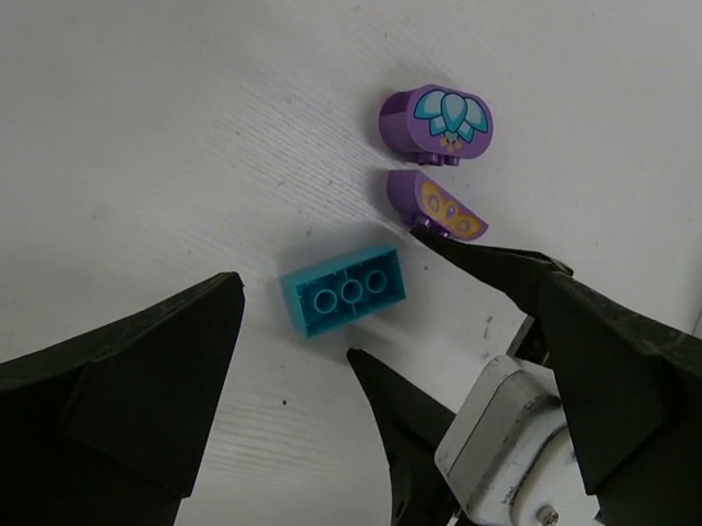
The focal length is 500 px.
Query: The distance from the gripper fingertips to the small purple brick at (422, 202) is what?
Result: I'd put it at 13.9 cm.
